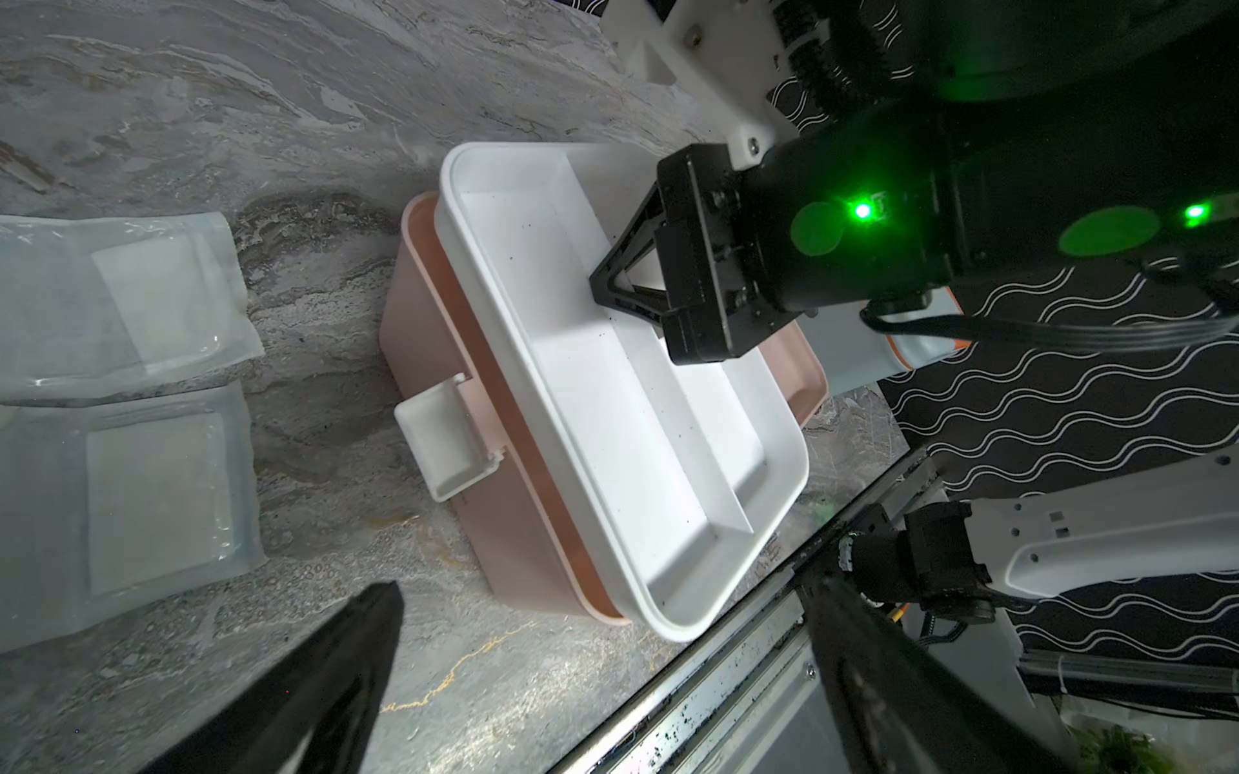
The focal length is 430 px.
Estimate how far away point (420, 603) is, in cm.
26.2
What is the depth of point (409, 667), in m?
0.248
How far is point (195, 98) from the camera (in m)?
0.298
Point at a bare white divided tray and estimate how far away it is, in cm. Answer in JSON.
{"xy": [673, 449], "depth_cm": 23.5}
